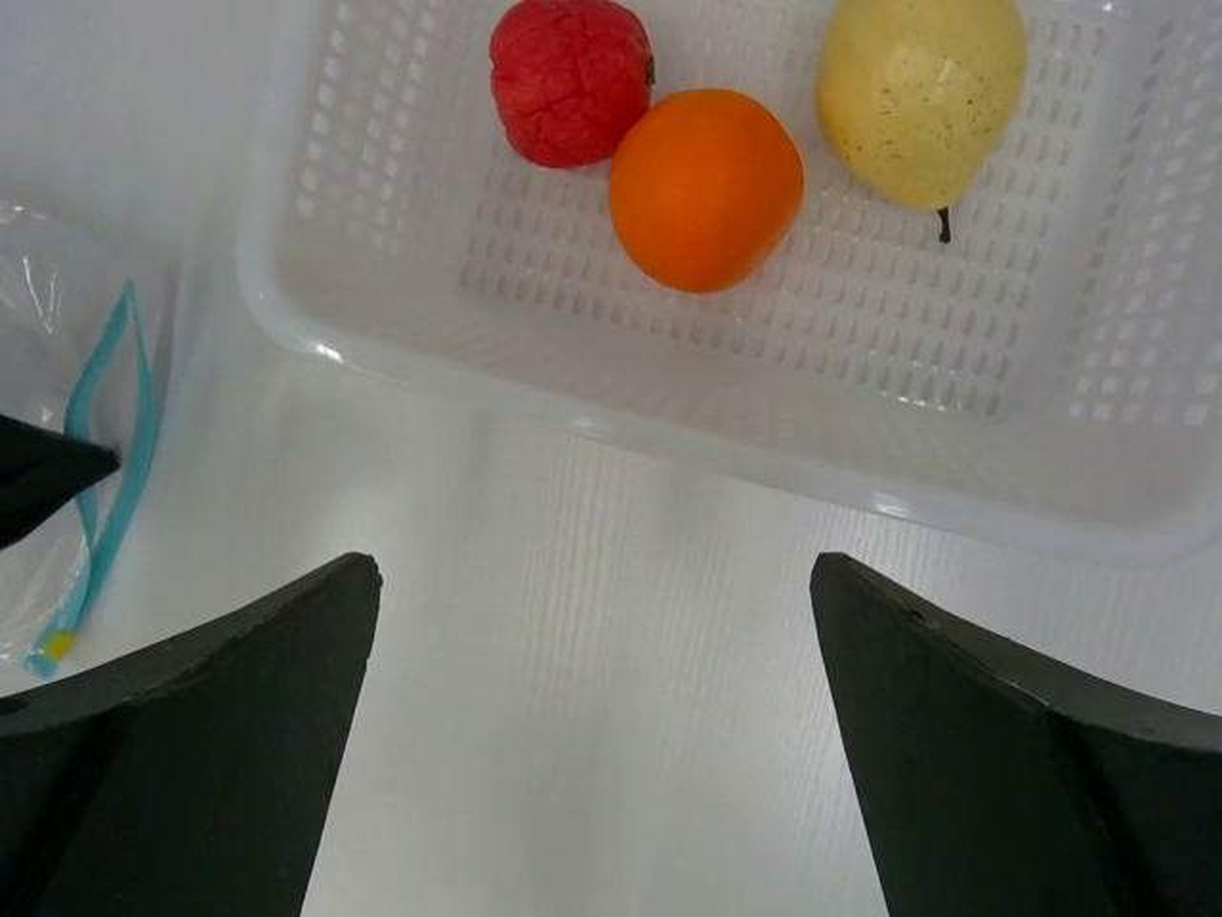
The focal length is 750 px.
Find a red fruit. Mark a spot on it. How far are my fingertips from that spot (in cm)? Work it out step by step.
Where the fingertips would meet: pixel (592, 566), depth ≈ 14.9 cm
Red fruit: pixel (569, 58), depth ≈ 28.4 cm
Ahead = object depth − fingertip depth = 28.4 − 14.9 = 13.5 cm
Right of the fingertips ≈ -1.2 cm
Down from the fingertips ≈ -17.6 cm
Distance = √(ahead² + right² + down²) = √(13.5² + (-1.2)² + (-17.6)²) = 22.2 cm
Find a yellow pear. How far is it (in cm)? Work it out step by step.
Location: (923, 77)
Opposite edges: (821, 121), (1009, 121)
Apparent size = 1009 − 821 = 188 px
Real size ≈ 6.7 cm
Distance = focal length × real size / apparent size = 750 × 6.7 / 188 = 26.7 cm
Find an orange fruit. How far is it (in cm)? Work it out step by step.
Location: (707, 172)
Opposite edges: (632, 260), (774, 118)
Apparent size = √((774 − 632)² + (260 − 118)²) = 201 px
Real size ≈ 7.4 cm
Distance = focal length × real size / apparent size = 750 × 7.4 / 201 = 27.6 cm
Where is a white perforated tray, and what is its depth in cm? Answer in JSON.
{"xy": [1007, 383], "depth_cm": 32.5}
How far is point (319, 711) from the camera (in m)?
0.118
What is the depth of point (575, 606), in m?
0.361
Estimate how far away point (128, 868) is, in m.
0.072
